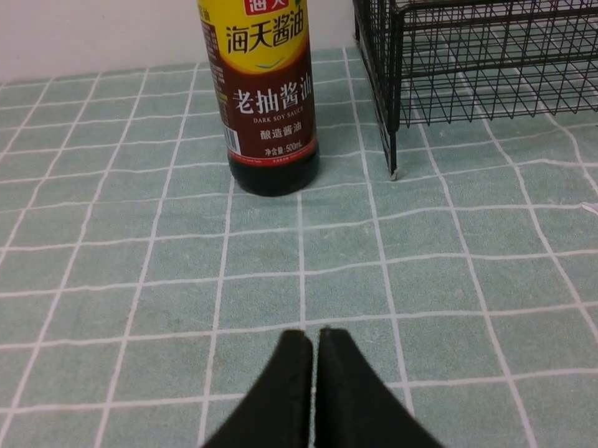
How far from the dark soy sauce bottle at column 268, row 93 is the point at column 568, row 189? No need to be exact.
20 centimetres.
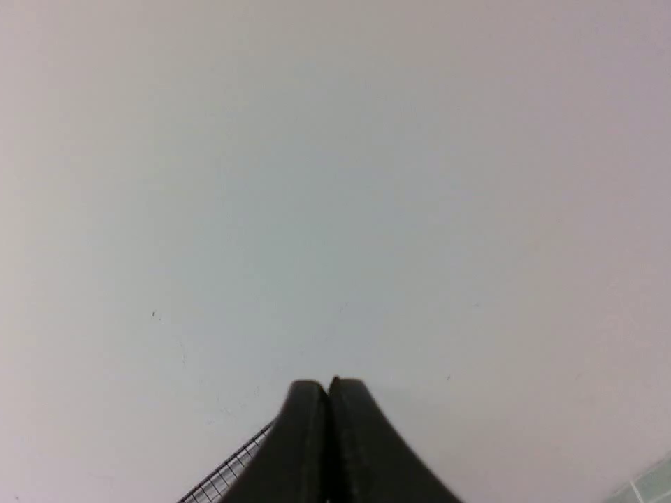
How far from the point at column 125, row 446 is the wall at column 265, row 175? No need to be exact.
32 centimetres.
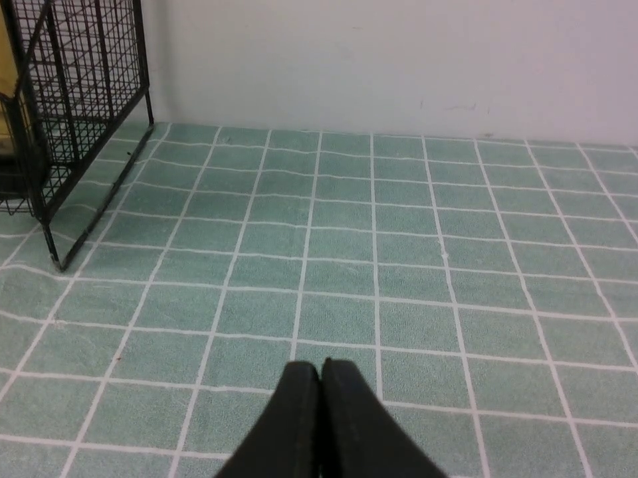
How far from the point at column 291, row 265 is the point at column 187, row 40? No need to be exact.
26 centimetres.
